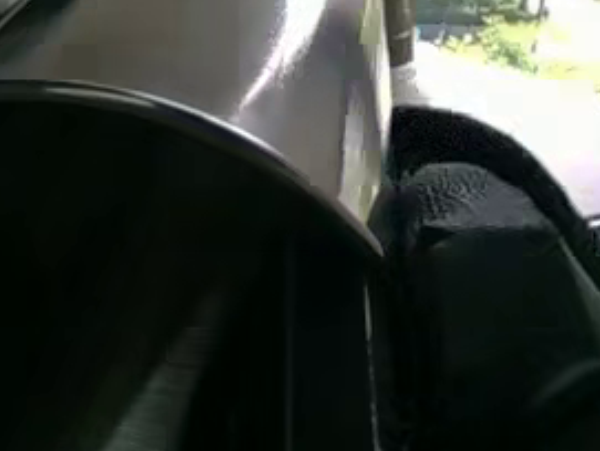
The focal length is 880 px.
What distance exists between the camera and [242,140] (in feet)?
0.223

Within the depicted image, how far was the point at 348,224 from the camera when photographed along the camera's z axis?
0.222 ft

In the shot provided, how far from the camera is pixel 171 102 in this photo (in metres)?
0.068

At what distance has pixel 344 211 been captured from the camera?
0.068m

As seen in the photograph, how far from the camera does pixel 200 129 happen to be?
67 mm
